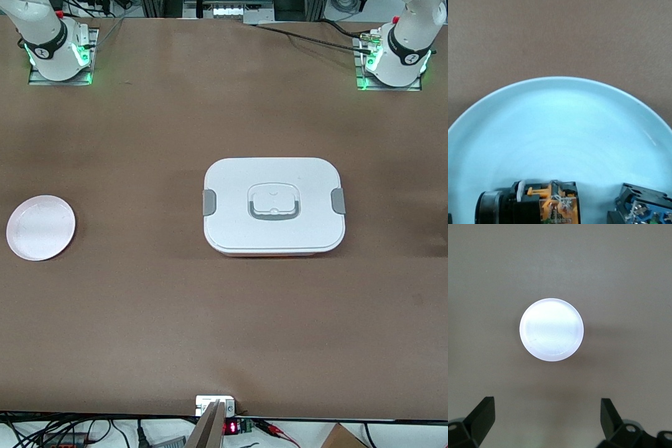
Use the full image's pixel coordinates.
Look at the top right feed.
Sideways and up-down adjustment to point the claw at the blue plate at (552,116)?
1.4 cm right / 6.2 cm up
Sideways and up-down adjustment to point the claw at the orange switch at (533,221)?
0.1 cm right / 0.2 cm down
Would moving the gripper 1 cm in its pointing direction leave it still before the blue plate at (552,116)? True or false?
true
